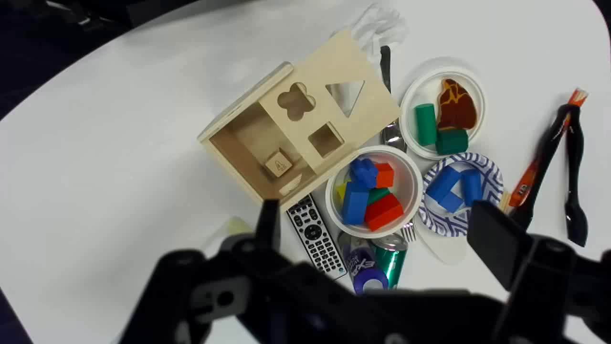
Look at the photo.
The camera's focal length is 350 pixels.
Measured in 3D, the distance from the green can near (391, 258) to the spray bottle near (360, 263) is 8.9 centimeters.
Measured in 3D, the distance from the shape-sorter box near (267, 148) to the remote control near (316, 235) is 18.1 centimeters.
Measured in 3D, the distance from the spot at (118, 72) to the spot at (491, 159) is 62.3 centimeters.
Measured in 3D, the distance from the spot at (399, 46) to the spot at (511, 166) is 30.1 centimeters.
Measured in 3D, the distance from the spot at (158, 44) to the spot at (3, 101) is 116.3 centimeters.
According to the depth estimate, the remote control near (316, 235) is 61.9 centimeters from the camera.
